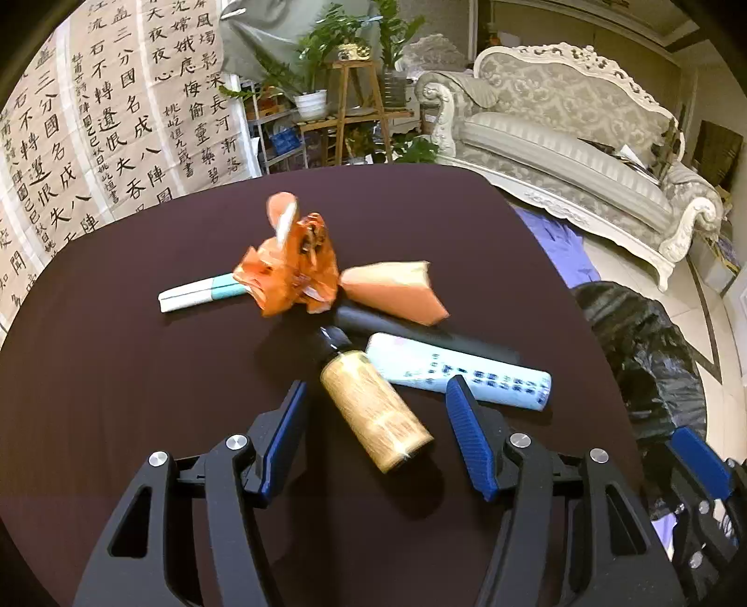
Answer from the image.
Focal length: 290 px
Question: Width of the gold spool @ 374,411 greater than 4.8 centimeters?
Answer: No

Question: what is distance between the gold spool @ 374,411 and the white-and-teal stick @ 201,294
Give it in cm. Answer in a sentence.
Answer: A straight line from the gold spool @ 374,411 to the white-and-teal stick @ 201,294 would be 14.1 centimeters long.

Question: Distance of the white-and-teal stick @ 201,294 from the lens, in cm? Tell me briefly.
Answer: The white-and-teal stick @ 201,294 is at a depth of 16.5 centimeters.

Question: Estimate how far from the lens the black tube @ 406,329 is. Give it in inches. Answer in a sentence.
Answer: The black tube @ 406,329 appears at a camera distance of 5.6 inches.

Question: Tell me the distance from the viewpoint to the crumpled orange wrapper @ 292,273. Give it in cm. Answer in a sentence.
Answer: Along the camera's viewing axis, the crumpled orange wrapper @ 292,273 is 12.2 centimeters out.

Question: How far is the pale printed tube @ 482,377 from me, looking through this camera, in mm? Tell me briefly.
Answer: The depth of the pale printed tube @ 482,377 is 118 millimeters.

